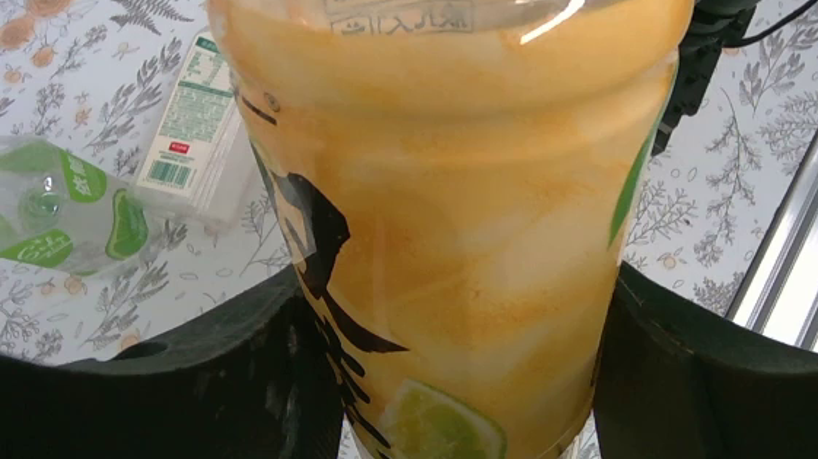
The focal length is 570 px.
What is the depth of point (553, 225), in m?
0.078
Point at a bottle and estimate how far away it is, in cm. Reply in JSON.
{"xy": [73, 220], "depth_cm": 31.6}
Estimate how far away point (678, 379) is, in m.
0.077
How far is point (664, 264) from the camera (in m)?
0.372
